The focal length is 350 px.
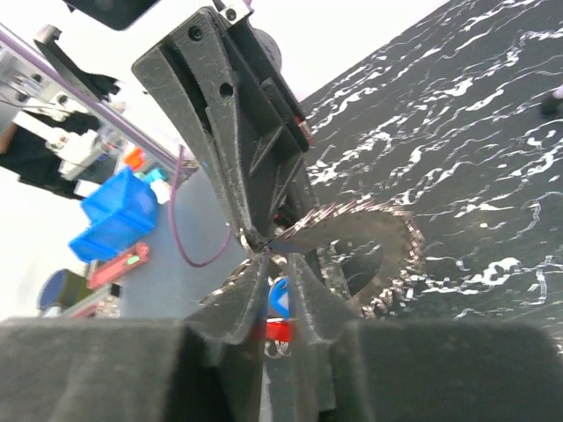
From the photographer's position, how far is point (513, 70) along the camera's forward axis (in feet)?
1.692

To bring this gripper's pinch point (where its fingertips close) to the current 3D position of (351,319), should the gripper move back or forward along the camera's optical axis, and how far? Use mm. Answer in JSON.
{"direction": "back", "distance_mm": 71}

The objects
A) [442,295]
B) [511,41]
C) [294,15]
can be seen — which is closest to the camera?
[442,295]

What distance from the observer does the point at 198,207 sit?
0.813m

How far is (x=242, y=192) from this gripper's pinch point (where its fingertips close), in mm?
41

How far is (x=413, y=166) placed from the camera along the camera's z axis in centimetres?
53.1

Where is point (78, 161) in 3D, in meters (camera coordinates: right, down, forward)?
(-0.789, -0.207, 1.327)

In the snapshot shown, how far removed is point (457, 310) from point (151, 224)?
71.8cm

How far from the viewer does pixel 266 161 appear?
0.664ft

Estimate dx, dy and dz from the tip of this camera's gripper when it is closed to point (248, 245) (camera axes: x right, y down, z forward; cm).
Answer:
(-1.5, -0.5, 1.8)

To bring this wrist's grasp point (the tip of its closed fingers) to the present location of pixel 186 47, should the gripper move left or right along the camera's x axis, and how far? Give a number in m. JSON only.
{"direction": "left", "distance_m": 0.048}

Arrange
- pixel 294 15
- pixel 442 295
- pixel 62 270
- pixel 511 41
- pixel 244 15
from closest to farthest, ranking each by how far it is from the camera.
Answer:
pixel 244 15
pixel 442 295
pixel 511 41
pixel 294 15
pixel 62 270

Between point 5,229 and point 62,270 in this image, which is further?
point 5,229

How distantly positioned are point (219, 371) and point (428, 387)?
0.098 feet

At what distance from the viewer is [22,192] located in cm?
258.6

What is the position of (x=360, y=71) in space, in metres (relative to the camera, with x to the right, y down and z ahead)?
(0.165, -0.301, 0.723)

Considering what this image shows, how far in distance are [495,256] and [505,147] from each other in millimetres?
161

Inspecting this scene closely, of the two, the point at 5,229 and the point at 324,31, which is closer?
the point at 324,31

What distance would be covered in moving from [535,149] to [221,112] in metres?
0.444

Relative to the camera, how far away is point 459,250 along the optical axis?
430mm

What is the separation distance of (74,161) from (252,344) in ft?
4.909

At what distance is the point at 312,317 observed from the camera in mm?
79

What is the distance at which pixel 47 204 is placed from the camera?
104.95 inches

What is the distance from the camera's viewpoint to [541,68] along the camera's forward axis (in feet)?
1.612

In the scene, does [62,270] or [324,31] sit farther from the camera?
[62,270]

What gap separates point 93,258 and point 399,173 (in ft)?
2.638

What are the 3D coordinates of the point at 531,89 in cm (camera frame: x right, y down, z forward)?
(35.4, -17.8, 48.3)
